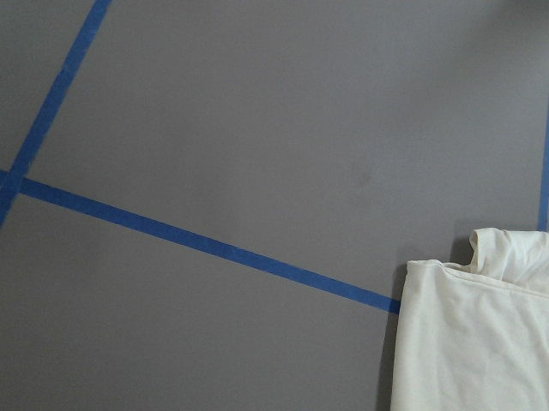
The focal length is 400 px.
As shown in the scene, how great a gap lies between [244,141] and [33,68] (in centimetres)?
14.3

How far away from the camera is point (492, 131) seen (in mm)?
355

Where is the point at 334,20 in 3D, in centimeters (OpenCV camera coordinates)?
(4.9, -15.5, 32.9)

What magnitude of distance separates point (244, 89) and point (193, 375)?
199 mm

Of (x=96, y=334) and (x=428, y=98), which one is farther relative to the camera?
(x=428, y=98)

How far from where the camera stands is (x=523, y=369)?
30.1cm

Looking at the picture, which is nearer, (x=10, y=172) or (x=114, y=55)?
(x=10, y=172)

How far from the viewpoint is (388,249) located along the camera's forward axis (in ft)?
0.996

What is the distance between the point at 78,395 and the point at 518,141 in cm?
39.8

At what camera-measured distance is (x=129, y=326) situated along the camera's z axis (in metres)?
0.243

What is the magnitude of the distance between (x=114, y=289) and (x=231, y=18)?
0.213 m

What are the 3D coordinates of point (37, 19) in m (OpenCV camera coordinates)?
(-0.157, -0.125, 0.262)

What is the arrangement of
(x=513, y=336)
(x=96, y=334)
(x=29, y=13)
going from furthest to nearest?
(x=513, y=336), (x=29, y=13), (x=96, y=334)

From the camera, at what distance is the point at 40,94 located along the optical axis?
0.834ft

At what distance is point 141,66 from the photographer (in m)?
0.276

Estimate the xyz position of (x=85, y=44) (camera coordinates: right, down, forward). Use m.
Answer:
(-0.128, -0.111, 0.268)

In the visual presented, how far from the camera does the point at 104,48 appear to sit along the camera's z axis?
0.889 feet

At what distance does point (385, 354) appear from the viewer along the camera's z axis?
0.287 m

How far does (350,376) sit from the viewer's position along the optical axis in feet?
0.905

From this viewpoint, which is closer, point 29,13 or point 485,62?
point 29,13

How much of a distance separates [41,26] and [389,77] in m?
0.260

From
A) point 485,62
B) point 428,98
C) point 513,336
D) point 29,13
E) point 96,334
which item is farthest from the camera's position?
point 485,62

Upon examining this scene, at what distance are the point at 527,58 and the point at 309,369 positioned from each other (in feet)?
1.169
